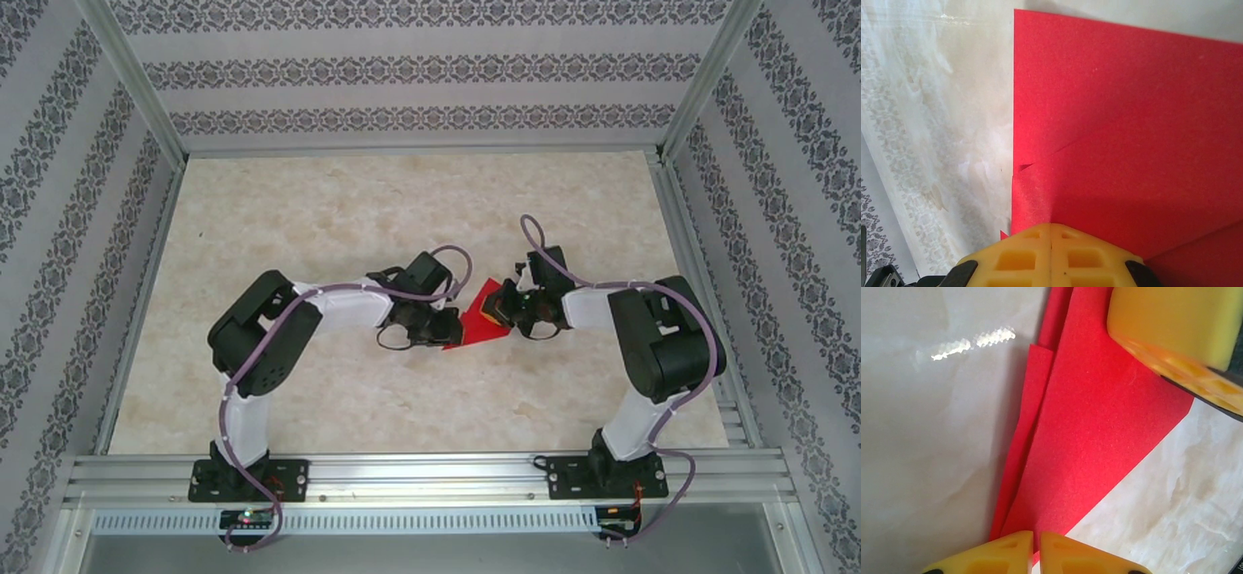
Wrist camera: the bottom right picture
Query: How far sideways must you move the gripper to be aligned with the paper @ (1091, 432) in inches?
Result: 0.8 inches right
Query: How much higher or lower than the tool line is the paper @ (1091, 432), as seen by the wrist camera in inches?
Result: 1.4 inches up
Query: What is the forward (approach-axis) distance from the jaw tips to the paper @ (1091, 432) in inches?
Result: 0.8 inches
